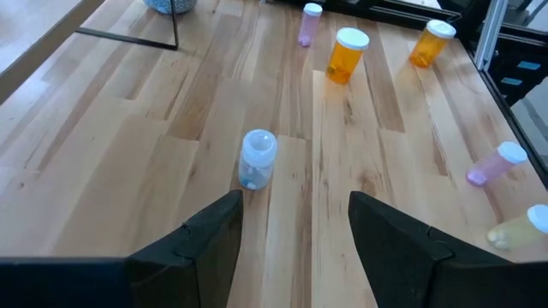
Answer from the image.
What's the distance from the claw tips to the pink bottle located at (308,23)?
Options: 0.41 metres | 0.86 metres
0.41 metres
